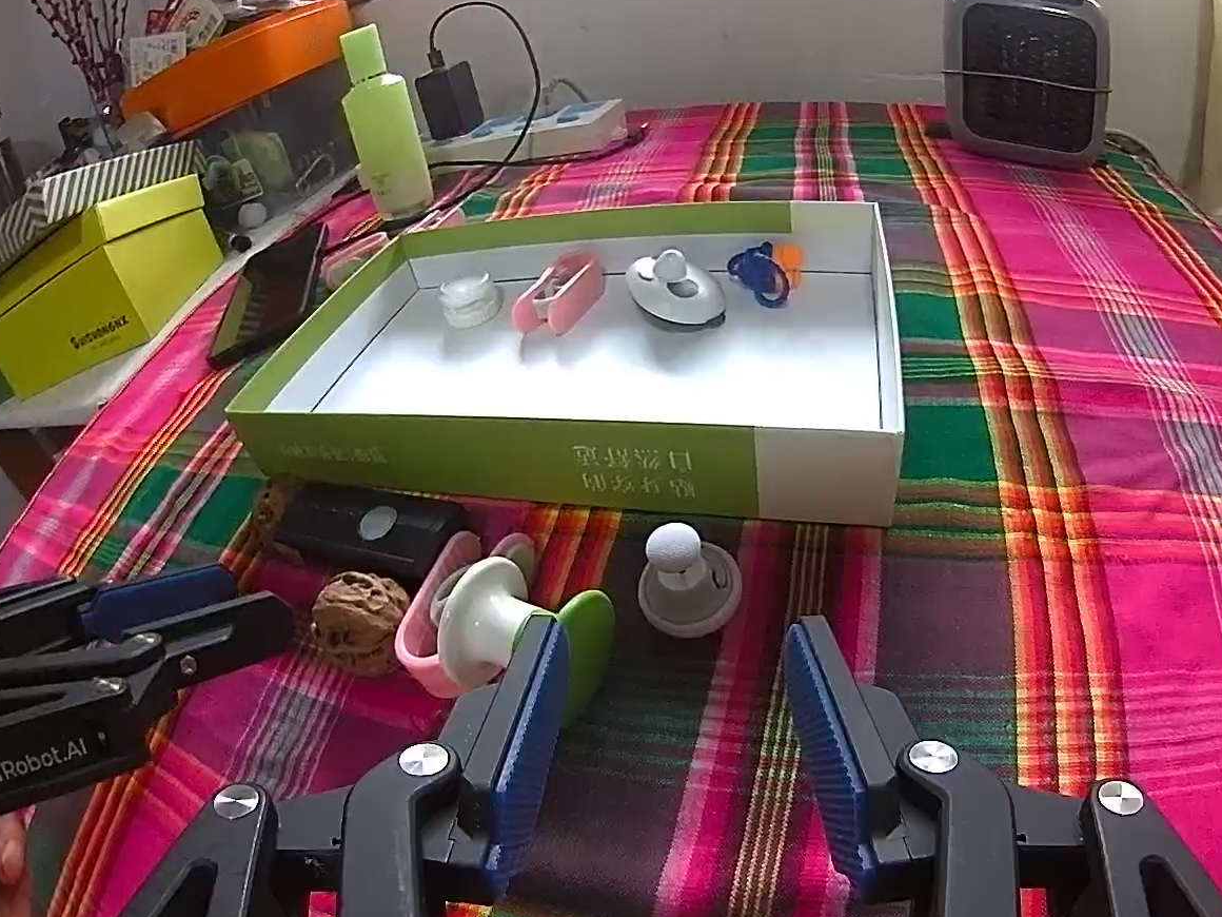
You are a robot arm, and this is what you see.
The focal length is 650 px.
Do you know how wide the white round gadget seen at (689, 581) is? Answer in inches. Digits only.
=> 1.0
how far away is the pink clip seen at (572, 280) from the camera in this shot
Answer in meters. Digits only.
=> 0.267
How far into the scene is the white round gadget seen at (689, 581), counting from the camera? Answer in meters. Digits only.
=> 0.150
